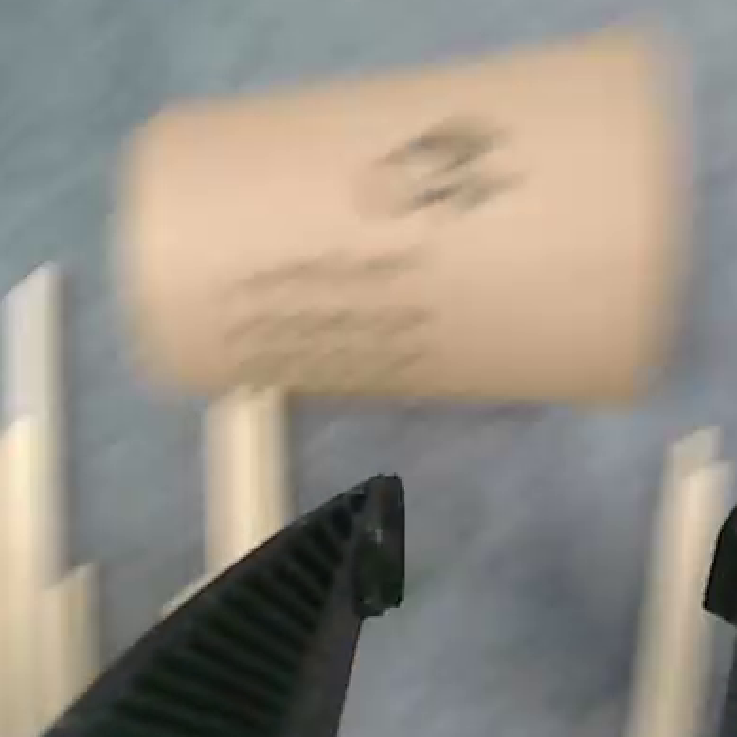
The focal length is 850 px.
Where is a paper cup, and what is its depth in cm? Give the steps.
Location: (404, 215)
Edges: (398, 395), (406, 73)
Size in pixels = √((406 − 398)² + (395 − 73)²) = 322 px
Physical size ≈ 5.8 cm
Depth = focal length × physical size ÷ size in pixels = 850 × 5.8 ÷ 322 = 15.3 cm
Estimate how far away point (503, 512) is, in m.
0.198
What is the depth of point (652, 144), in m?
0.138
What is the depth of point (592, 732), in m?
0.197
